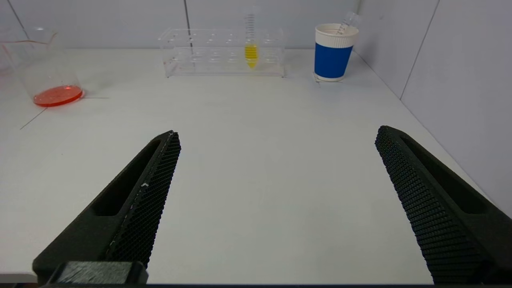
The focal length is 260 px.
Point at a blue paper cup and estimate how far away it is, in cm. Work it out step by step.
Location: (333, 46)
Endpoints: (335, 81), (337, 23)
Size in the image = √((337 - 335)² + (81 - 23)²) = 58 px
True size ≈ 11.0 cm
Distance from the camera = focal length · true size / size in the image = 260 · 11.0 / 58 = 49.3 cm
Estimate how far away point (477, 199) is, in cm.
7.9
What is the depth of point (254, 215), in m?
0.262
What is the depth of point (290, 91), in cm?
47.3
